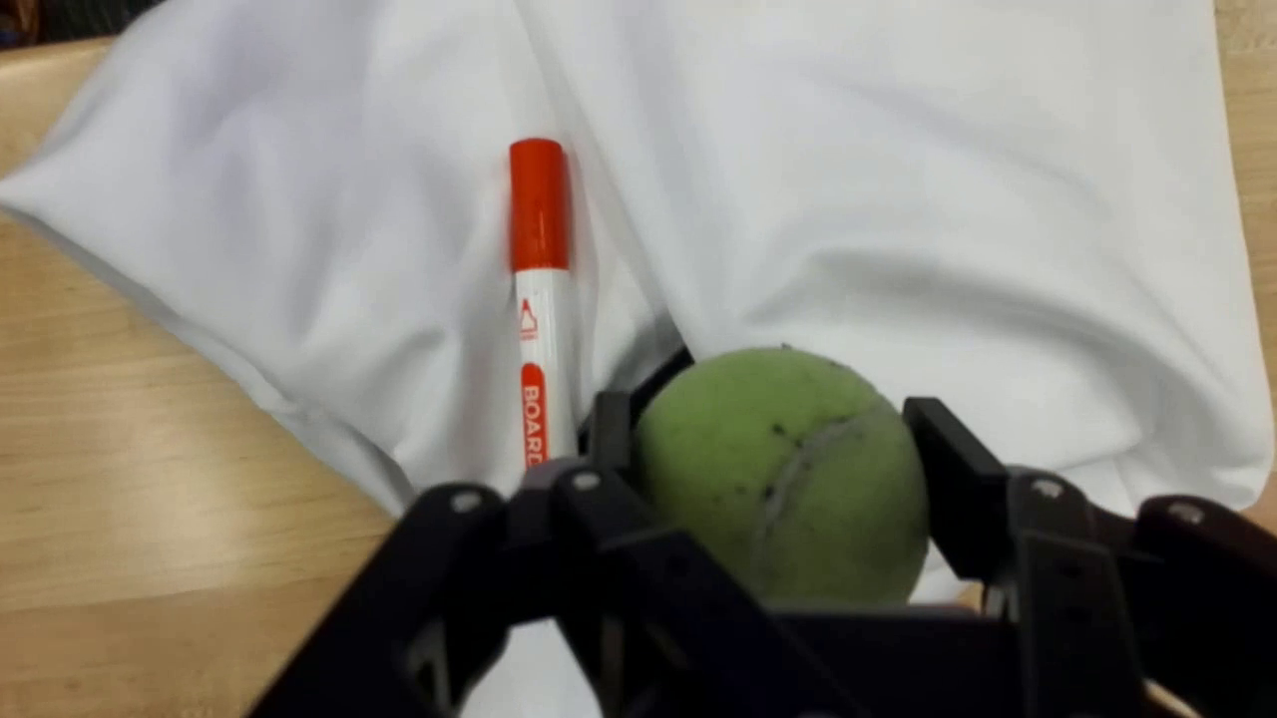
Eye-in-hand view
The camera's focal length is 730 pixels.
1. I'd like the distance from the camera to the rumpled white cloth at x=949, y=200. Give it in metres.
0.200 metres
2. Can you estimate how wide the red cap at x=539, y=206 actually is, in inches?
0.6 inches
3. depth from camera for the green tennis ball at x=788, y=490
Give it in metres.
0.130 metres
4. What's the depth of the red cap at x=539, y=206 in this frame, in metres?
0.207 metres
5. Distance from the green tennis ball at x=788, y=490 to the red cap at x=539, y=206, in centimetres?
11.5 centimetres
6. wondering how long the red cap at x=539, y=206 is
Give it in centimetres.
3.7 centimetres
